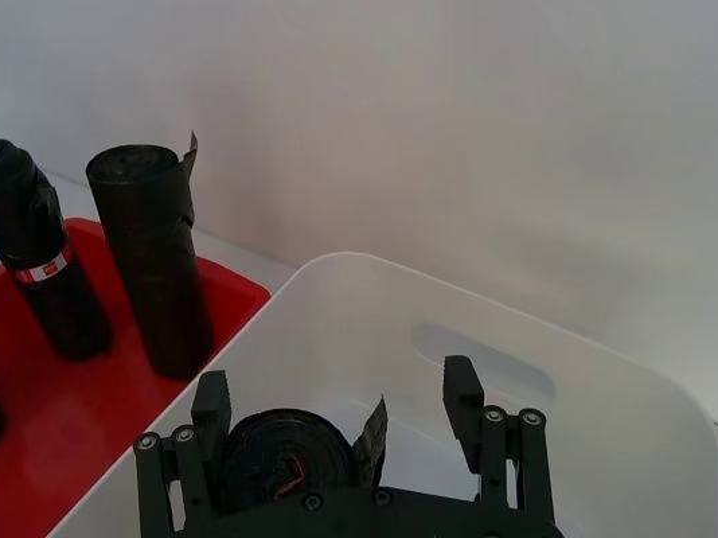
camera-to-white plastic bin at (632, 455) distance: 25.0 centimeters
